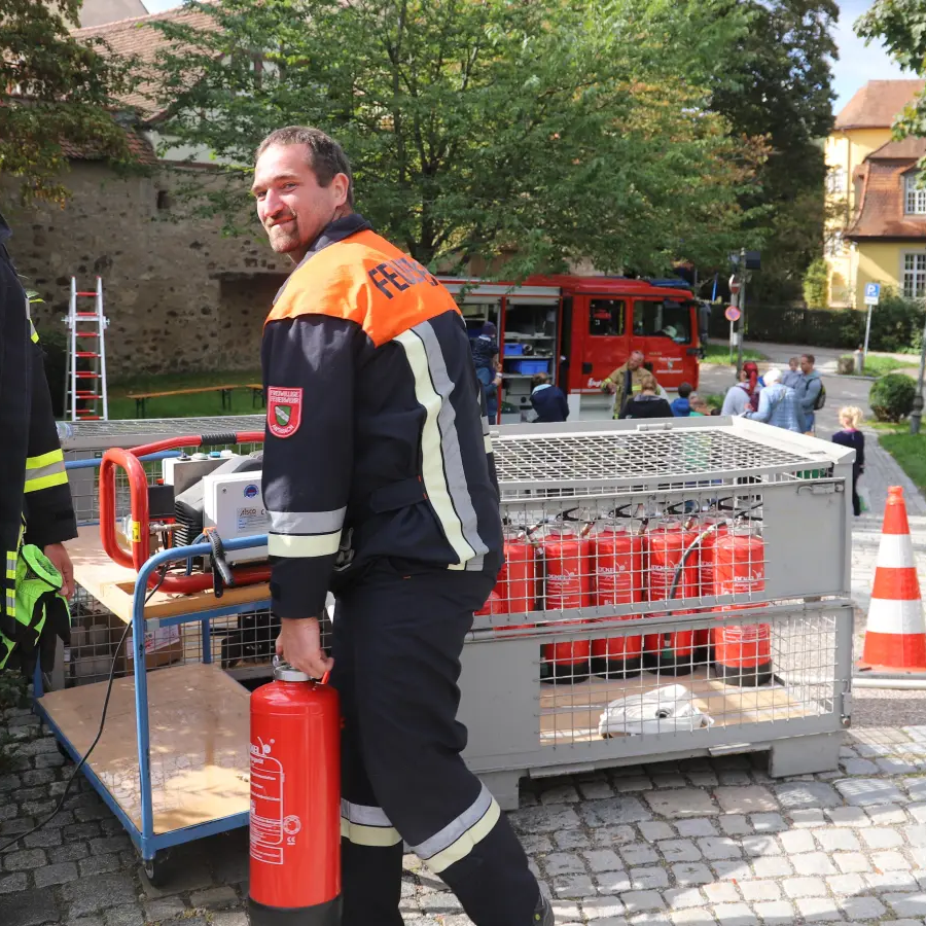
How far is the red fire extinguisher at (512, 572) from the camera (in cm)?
412.9
